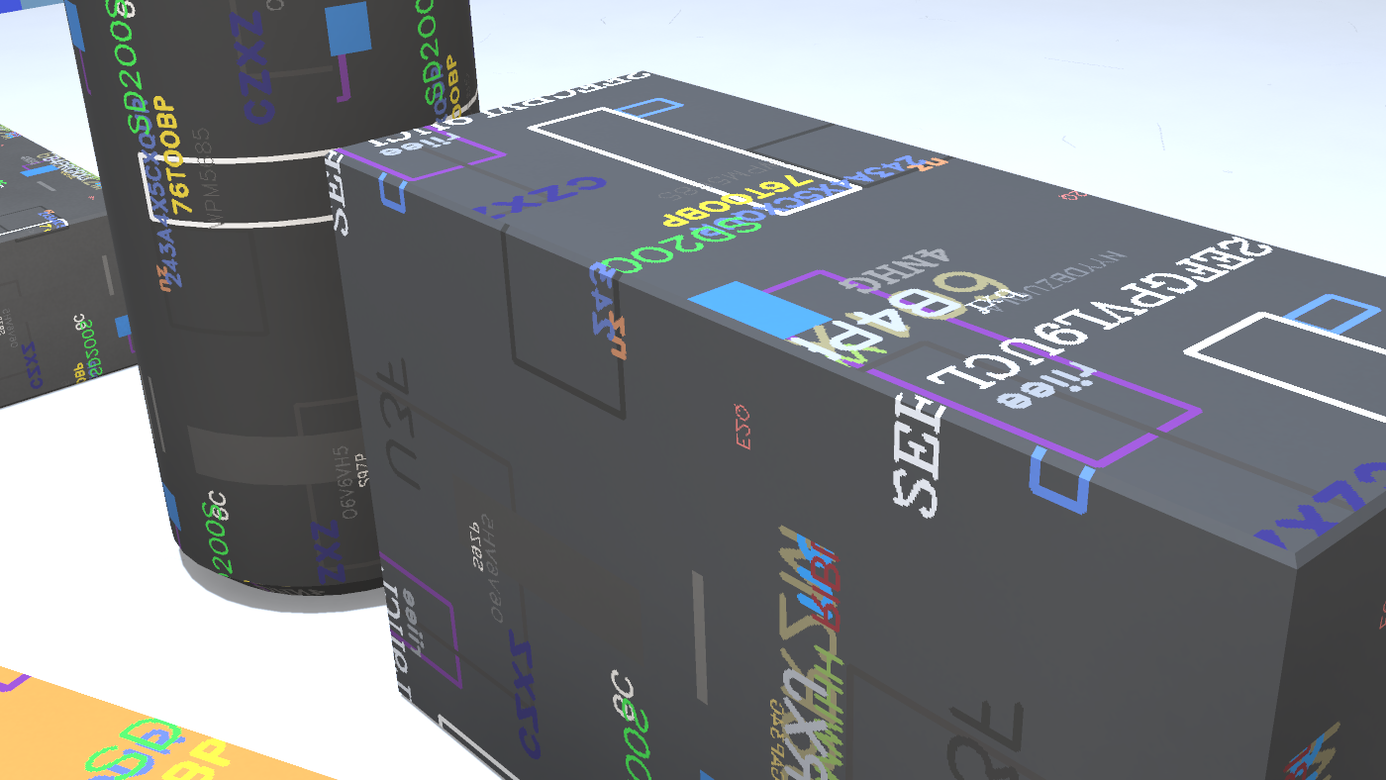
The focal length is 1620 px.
pixel 246,142 vs pixel 1029,349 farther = pixel 246,142
larger camera distance pixel 1170,402 or pixel 159,510 = pixel 159,510
d(pixel 1029,349, pixel 159,510) (mm) = 224
depth reading for pixel 1317,245 (mm) = 443
